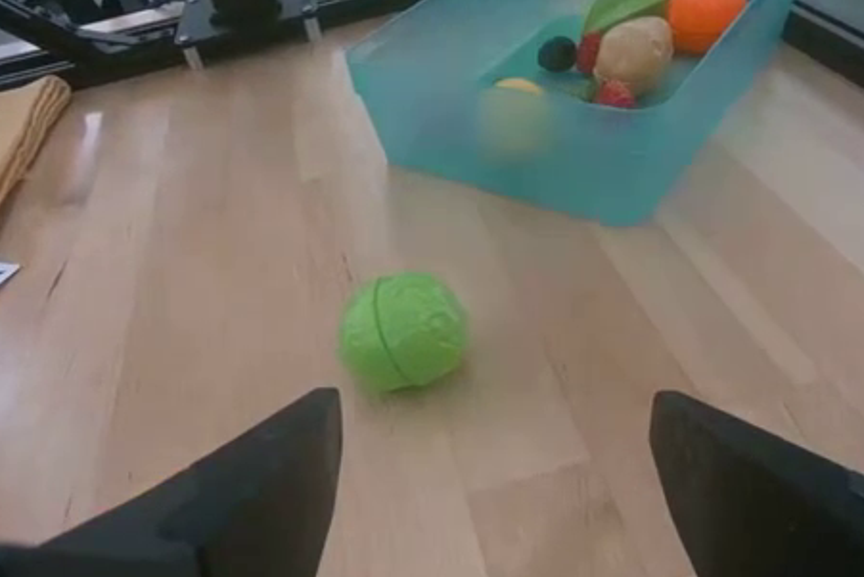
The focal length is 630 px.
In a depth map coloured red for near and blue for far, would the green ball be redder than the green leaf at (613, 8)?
Yes
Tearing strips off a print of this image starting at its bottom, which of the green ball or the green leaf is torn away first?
The green ball
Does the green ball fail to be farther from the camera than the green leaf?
Yes
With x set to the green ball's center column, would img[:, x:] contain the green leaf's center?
Yes
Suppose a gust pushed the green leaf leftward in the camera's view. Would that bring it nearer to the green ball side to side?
Yes
